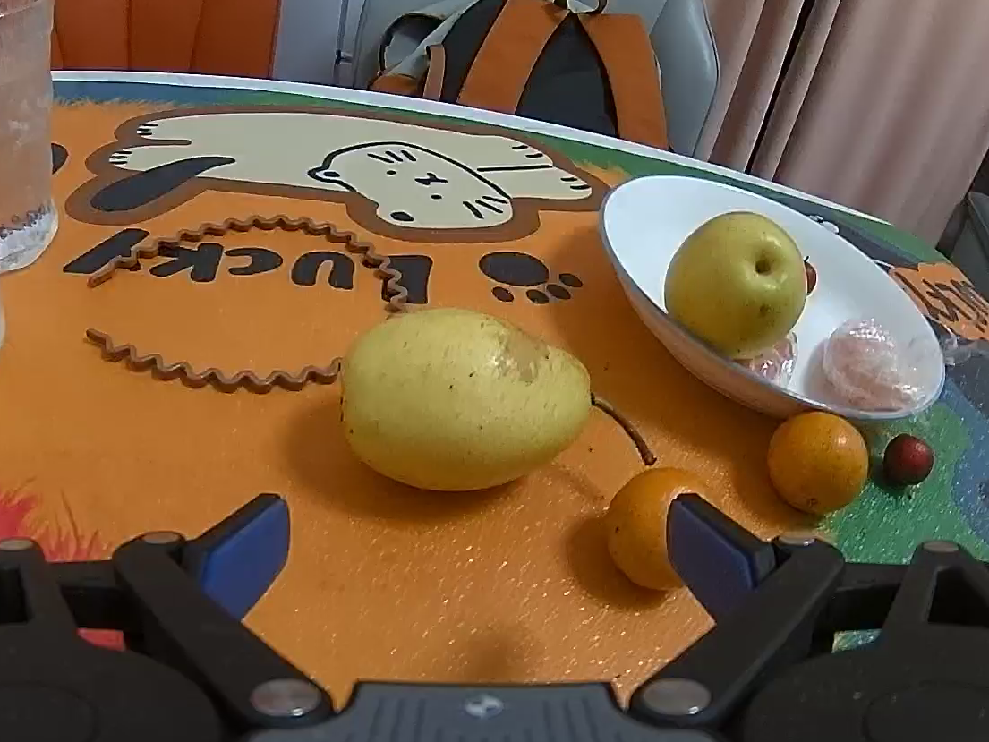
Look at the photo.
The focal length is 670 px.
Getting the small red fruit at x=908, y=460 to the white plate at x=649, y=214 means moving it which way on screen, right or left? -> left
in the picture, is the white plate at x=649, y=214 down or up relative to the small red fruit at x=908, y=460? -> up
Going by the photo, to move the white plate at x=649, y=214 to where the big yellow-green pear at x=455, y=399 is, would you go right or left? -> left
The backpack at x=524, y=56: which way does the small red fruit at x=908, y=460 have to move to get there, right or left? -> left
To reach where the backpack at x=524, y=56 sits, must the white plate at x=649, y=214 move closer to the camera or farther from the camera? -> farther
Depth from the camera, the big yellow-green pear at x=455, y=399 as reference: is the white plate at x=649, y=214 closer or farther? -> farther
